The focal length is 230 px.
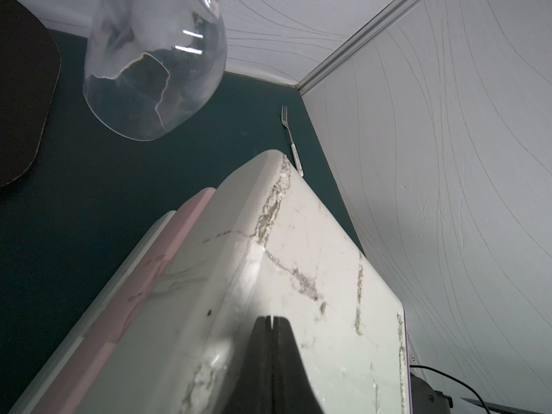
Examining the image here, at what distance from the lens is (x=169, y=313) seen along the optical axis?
0.316 feet

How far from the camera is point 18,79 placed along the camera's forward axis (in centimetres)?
21.7

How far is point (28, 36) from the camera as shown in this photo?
228 mm

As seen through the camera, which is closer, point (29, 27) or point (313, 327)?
point (313, 327)

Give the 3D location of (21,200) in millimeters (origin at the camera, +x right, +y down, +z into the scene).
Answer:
(-237, -5, 213)

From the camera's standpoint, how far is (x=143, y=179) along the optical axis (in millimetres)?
294

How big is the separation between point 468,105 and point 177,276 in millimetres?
662

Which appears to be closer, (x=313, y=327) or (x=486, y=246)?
(x=313, y=327)

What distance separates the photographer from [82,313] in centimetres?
20.8

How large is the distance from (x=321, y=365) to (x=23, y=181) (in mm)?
297

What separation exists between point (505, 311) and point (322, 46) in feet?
2.412

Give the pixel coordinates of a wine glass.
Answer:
(153, 72)

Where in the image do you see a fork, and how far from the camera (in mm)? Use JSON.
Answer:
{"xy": [292, 144], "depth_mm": 553}

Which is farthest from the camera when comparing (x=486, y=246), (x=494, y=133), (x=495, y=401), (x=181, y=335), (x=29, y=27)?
(x=495, y=401)

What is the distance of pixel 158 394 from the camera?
73 millimetres

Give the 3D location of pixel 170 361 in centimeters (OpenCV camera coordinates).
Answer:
(-3.5, 4.8, 7.8)

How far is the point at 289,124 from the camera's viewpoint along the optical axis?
577 millimetres

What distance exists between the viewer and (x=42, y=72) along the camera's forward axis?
0.231 m

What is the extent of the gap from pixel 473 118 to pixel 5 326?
78.1cm
